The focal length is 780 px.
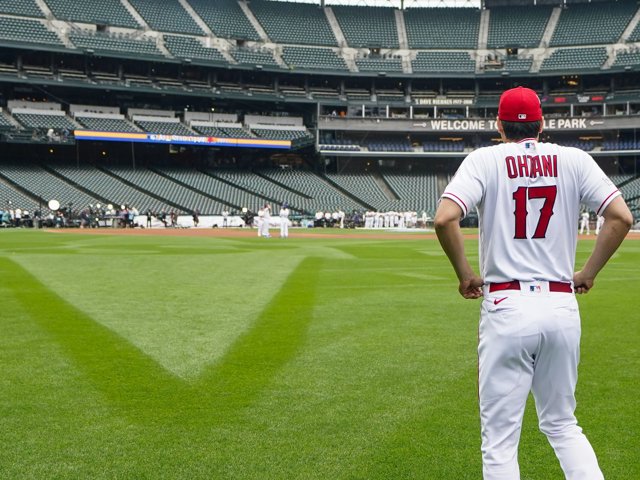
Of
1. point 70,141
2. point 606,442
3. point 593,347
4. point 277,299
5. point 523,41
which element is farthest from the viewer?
point 523,41

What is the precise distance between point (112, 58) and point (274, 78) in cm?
1525

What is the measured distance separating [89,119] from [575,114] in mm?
44452

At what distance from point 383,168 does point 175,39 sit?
2297 cm

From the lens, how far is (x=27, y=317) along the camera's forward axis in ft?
41.3

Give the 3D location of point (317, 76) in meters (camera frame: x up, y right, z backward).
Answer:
(15.79, -0.12, -74.58)

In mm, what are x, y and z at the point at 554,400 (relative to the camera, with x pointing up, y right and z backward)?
(-821, 1213, -3994)

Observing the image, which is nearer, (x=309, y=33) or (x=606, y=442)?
(x=606, y=442)

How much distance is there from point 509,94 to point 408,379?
15.7 feet

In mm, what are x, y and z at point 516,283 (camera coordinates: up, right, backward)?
(-217, 1007, -3941)

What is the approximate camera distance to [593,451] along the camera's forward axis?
4437mm

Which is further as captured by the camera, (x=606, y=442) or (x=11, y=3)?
(x=11, y=3)

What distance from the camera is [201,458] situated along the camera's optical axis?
19.0 ft

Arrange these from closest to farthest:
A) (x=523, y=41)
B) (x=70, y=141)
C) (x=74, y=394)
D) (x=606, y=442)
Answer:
(x=606, y=442), (x=74, y=394), (x=70, y=141), (x=523, y=41)

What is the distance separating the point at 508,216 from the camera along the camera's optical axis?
4.00 metres

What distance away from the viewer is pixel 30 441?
624 centimetres

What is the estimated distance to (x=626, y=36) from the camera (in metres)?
71.5

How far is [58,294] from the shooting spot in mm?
15521

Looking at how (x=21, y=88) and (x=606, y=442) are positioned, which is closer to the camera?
(x=606, y=442)

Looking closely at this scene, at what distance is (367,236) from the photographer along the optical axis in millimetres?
45336

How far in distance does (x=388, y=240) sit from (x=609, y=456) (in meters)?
34.6

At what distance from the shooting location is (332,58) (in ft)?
245

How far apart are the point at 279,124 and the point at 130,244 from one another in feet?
134
